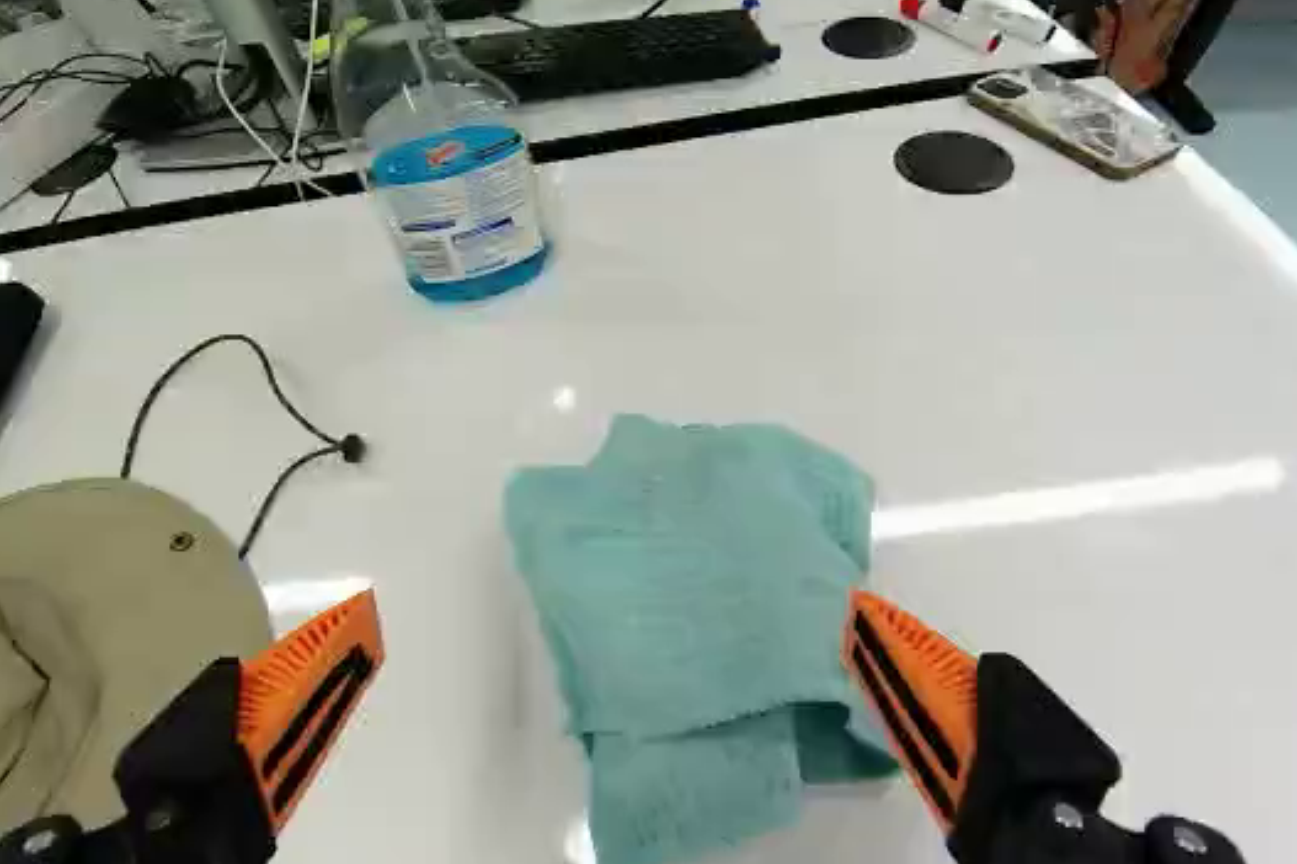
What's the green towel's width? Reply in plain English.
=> The green towel: about 0.130m.
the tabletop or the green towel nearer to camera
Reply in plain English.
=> The green towel is the nearer one.
